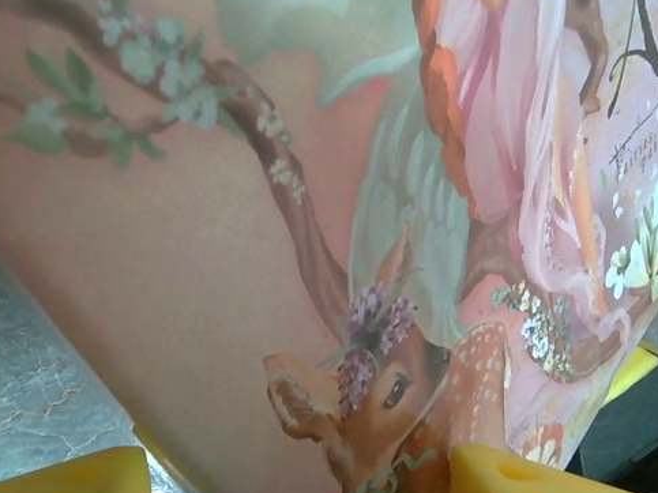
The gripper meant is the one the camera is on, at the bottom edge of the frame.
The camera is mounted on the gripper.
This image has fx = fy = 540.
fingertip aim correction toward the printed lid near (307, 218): 0.1 inches right, 1.9 inches up
